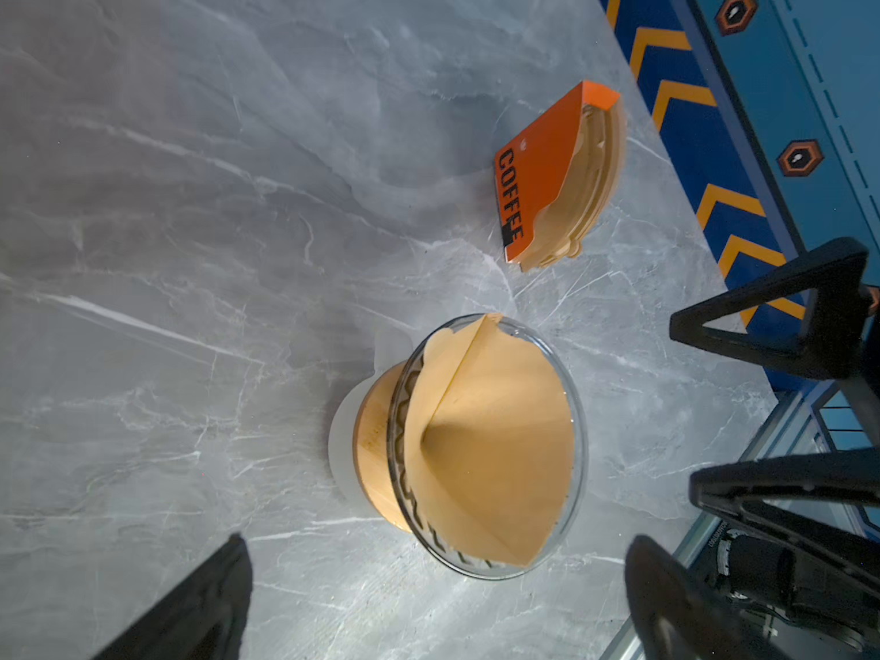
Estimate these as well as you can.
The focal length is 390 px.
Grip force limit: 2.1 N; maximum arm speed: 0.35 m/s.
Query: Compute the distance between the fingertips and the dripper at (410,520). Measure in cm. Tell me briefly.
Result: 6 cm, roughly.
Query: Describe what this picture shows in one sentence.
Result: A clear coffee dripper with a tan paper filter inside stands on a grey marbled surface near an orange packet labelled COFFEE, with dark gripper fingers at the edges.
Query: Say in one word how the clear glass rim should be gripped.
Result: Gently
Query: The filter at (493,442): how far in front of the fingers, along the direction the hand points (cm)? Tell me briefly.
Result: 11 cm or so.
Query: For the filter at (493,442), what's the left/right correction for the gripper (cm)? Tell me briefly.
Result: Best guess: 3 cm right.
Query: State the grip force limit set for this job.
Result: 2.1 N
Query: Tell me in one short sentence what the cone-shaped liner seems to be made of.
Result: It seems to be made of thin tan paper.
